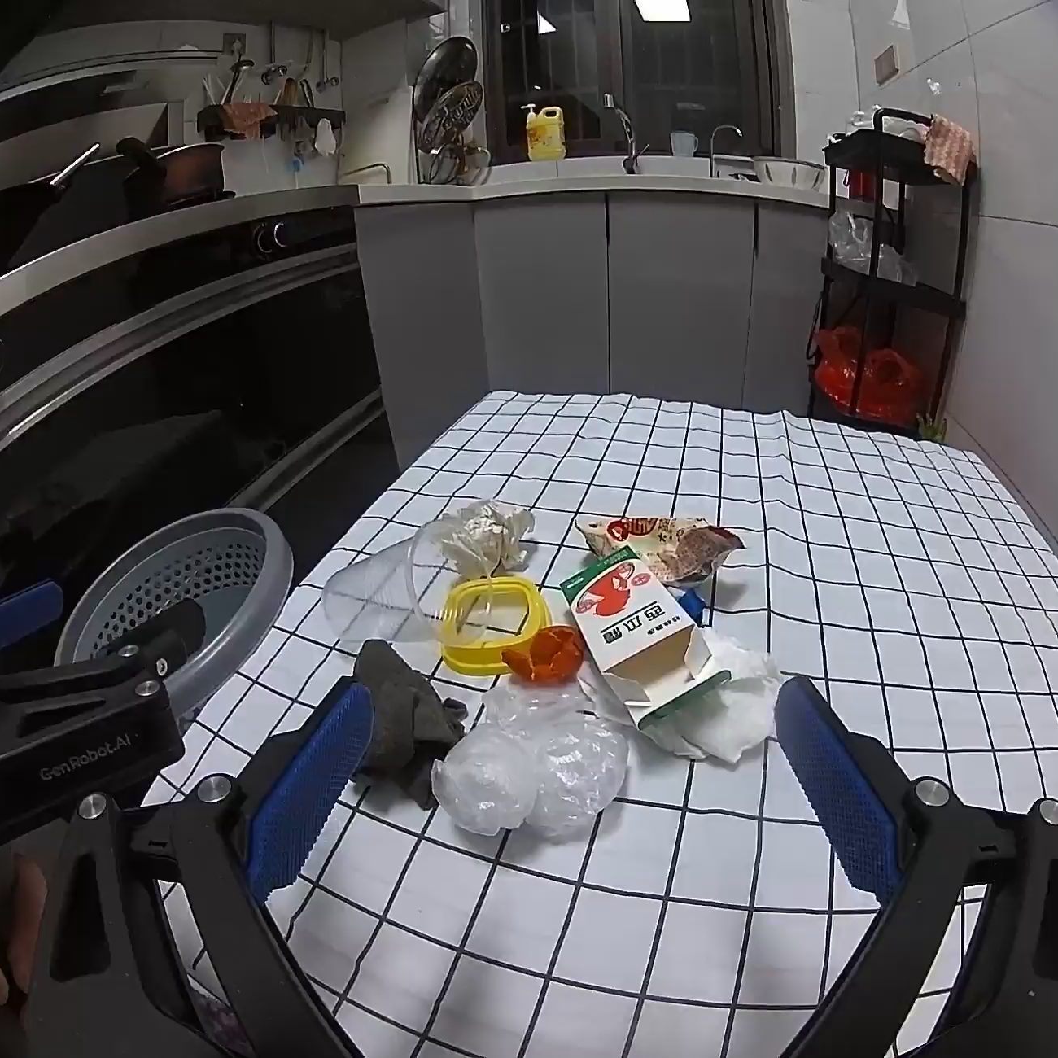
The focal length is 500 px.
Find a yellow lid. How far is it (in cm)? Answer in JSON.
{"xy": [478, 655], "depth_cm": 28.2}
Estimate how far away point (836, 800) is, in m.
0.08
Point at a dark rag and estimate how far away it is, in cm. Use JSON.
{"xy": [415, 729], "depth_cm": 21.3}
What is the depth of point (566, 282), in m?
1.14
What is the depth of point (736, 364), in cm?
115.4
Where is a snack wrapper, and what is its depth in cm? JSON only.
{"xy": [682, 553], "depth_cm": 31.0}
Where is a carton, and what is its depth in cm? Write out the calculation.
Position in the image: (650, 652)
Endpoints: (596, 663), (680, 607)
Size in the image = √((680 − 596)² + (663 − 607)²) = 101 px
Real size ≈ 5.0 cm
Depth = focal length × real size ÷ size in the image = 500 × 5.0 ÷ 101 = 24.8 cm
